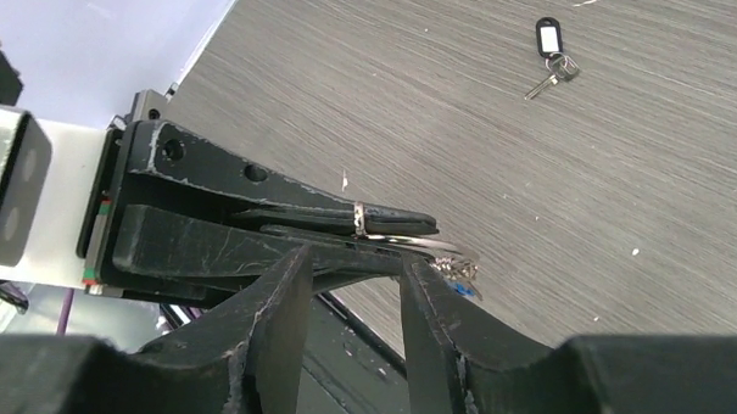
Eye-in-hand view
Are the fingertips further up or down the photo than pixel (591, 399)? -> up
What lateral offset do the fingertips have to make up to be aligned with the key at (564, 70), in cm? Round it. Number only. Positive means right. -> 19
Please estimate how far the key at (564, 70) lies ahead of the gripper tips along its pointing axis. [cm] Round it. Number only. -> 29
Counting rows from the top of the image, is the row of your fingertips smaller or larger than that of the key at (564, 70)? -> larger
